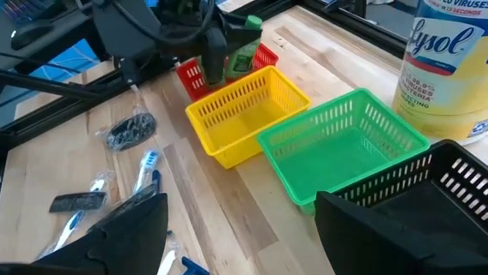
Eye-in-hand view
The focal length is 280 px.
end effector lateral offset to the red tray @ [190, 77]	left by 6.7 centimeters
end effector to the red tray @ [190, 77] axial	42.2 centimeters
